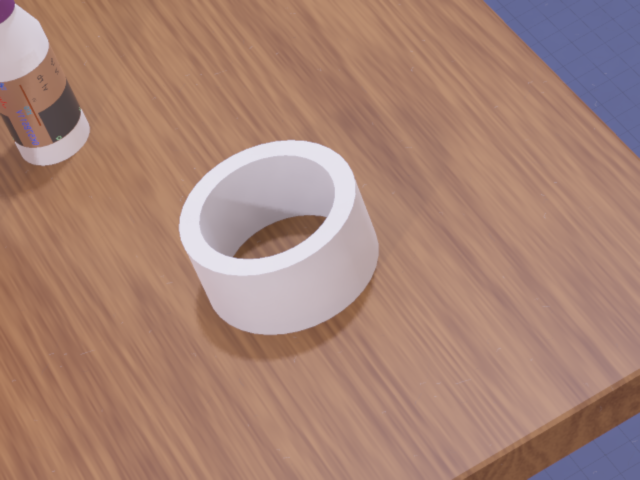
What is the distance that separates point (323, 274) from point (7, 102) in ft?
0.818

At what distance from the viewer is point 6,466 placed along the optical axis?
121.0cm

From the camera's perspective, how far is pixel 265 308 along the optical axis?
120.6 centimetres

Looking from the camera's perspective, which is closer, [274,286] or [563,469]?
[274,286]

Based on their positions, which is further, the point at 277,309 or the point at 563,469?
the point at 563,469

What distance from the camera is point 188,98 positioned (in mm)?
1375

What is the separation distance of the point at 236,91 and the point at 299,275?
8.25 inches

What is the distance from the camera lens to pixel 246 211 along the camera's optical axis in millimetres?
1267

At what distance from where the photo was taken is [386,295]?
3.996 feet

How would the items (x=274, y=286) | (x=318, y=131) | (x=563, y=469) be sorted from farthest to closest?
1. (x=563, y=469)
2. (x=318, y=131)
3. (x=274, y=286)

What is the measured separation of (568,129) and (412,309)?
0.145m

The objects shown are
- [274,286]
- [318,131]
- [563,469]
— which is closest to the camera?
[274,286]

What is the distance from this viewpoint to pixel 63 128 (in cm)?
135.5

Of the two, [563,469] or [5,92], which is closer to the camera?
[5,92]

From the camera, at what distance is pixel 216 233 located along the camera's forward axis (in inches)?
49.26

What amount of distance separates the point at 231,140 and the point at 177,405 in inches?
7.79

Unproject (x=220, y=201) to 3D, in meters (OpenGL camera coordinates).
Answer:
(-0.054, 0.021, -1.250)

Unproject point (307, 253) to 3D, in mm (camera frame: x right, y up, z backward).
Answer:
(-6, -7, -1187)

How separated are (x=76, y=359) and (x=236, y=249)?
0.108 metres

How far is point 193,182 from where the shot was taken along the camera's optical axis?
4.338 ft

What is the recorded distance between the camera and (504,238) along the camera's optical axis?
1222 millimetres

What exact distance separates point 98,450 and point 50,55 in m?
0.259

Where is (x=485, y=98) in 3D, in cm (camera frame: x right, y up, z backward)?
(9.4, 8.1, -130.2)
